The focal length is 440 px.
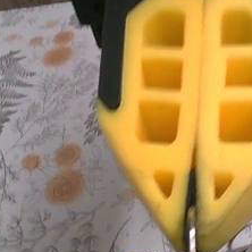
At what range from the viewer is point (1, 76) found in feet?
1.954

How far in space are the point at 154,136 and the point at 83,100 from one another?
417mm

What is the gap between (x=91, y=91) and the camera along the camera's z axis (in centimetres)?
53.5

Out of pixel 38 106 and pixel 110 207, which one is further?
pixel 38 106

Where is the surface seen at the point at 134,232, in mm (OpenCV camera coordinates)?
(9, 92, 392)

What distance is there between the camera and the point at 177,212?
0.100 meters

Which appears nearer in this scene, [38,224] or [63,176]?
[38,224]

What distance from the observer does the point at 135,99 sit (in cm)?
10.8

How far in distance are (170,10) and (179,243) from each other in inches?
2.25

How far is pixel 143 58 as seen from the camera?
11.0cm

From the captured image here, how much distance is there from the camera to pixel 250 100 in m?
0.101

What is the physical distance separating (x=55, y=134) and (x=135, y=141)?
401mm

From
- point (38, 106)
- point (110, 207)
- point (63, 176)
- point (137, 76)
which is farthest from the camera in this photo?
point (38, 106)

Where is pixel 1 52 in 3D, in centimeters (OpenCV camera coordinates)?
(-16.7, -10.1, 63.4)

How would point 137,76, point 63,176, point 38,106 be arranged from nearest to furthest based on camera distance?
1. point 137,76
2. point 63,176
3. point 38,106

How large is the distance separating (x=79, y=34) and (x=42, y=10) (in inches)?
4.03

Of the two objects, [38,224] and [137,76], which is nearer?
[137,76]

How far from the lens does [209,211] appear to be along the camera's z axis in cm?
9.7

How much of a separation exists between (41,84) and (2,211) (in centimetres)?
18.0

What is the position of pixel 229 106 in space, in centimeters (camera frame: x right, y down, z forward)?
(2.5, -0.5, 10.3)

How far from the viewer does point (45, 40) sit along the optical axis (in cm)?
63.3

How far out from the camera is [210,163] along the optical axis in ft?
0.327
